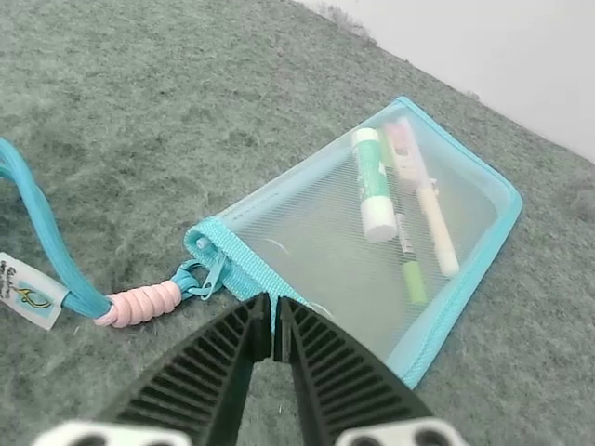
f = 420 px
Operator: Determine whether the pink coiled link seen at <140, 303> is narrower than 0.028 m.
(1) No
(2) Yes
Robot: (2) Yes
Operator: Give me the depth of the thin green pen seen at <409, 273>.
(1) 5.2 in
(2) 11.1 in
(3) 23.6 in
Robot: (2) 11.1 in
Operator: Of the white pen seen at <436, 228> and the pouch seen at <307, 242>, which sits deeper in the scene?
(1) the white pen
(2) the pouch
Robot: (1) the white pen
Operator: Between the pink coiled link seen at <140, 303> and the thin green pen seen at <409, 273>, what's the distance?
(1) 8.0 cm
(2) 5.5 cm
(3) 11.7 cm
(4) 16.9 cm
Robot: (4) 16.9 cm
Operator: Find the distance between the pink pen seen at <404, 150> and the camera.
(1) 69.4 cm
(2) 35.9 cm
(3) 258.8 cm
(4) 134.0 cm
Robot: (2) 35.9 cm
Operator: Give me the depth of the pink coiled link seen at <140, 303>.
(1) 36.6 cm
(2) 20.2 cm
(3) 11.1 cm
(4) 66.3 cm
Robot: (2) 20.2 cm
